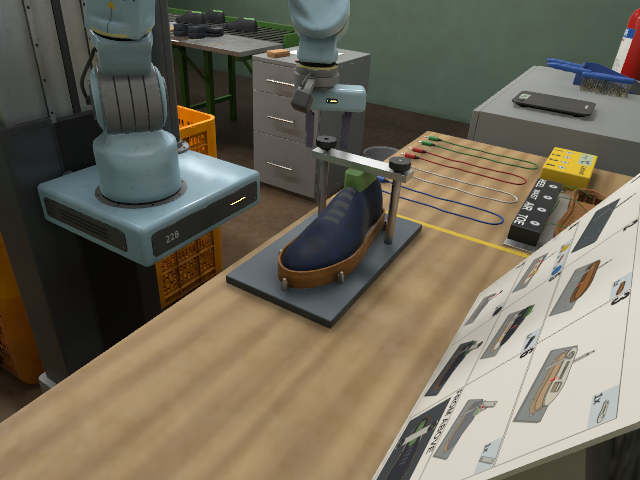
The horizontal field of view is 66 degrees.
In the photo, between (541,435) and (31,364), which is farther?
(31,364)

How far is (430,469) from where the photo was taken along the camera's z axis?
1.220ft

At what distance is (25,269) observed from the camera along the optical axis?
1029 millimetres

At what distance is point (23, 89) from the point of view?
866 mm

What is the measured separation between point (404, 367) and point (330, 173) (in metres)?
2.263

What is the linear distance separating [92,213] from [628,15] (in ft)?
12.731

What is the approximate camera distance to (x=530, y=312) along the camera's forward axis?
474 millimetres

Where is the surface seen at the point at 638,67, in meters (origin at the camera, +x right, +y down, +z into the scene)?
(1.492, -0.808, 2.289)

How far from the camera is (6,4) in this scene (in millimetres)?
802

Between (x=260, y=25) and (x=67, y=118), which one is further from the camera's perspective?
(x=260, y=25)

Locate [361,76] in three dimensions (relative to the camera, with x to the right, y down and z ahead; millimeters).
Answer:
(233, -920, 2750)

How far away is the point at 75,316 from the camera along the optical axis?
1112 millimetres

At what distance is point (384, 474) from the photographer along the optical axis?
0.443 m

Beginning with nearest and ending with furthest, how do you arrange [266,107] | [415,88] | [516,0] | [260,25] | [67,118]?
1. [67,118]
2. [266,107]
3. [260,25]
4. [516,0]
5. [415,88]

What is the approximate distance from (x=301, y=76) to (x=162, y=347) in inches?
16.86

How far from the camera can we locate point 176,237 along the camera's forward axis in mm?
882

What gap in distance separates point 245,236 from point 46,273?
1405 mm

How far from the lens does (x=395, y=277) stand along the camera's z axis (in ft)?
2.492

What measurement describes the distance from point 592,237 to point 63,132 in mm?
921

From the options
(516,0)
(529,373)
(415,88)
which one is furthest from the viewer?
(415,88)

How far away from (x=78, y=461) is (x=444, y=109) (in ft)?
14.121

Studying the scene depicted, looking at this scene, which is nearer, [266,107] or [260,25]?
[266,107]

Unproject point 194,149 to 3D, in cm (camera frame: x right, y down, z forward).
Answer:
(-45.3, -32.6, 176.3)
